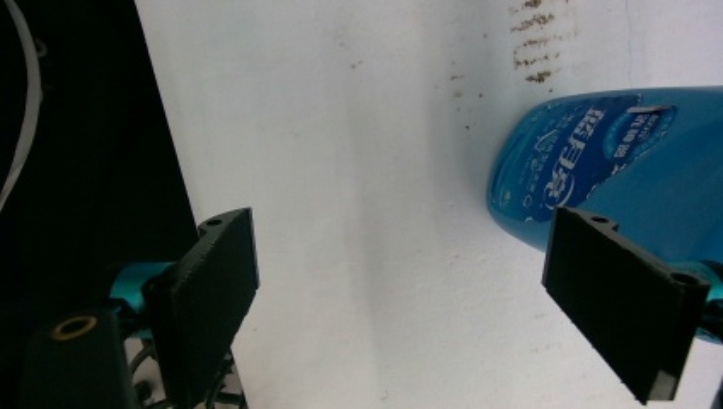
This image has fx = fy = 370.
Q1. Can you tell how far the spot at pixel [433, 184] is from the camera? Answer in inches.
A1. 9.7 in

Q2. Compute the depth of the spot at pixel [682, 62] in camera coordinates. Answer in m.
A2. 0.242 m

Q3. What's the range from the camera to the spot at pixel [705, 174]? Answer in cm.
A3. 10.8 cm

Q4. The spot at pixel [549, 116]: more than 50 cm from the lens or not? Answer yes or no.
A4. no

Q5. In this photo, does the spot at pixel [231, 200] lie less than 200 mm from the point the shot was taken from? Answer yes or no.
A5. no

